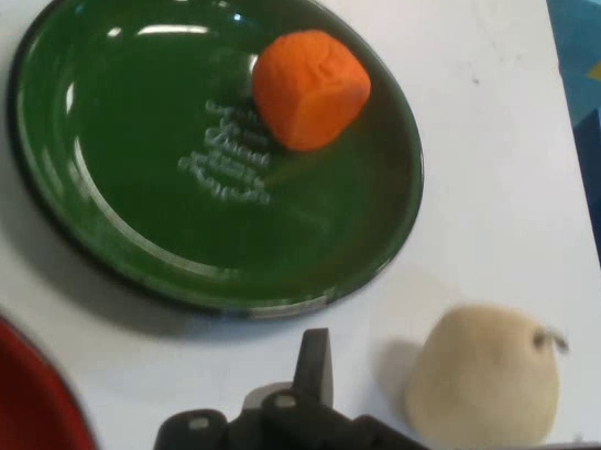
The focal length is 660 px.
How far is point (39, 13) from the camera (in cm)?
35.4
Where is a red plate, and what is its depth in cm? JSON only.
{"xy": [47, 446], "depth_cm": 26.1}
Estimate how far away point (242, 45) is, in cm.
42.0
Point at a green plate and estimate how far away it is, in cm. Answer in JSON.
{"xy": [148, 152], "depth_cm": 36.0}
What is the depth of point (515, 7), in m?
0.58
